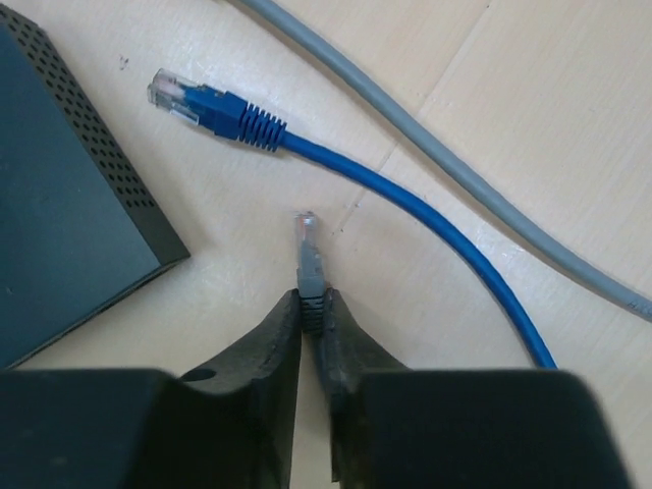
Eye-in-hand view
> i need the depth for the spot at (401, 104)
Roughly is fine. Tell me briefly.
Somewhere near 15 centimetres.
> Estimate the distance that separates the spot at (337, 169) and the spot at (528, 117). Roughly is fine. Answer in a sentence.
I'd say 7 centimetres.
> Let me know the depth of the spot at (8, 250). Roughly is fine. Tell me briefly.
Somewhere near 13 centimetres.
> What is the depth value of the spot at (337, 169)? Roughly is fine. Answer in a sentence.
That's 14 centimetres.
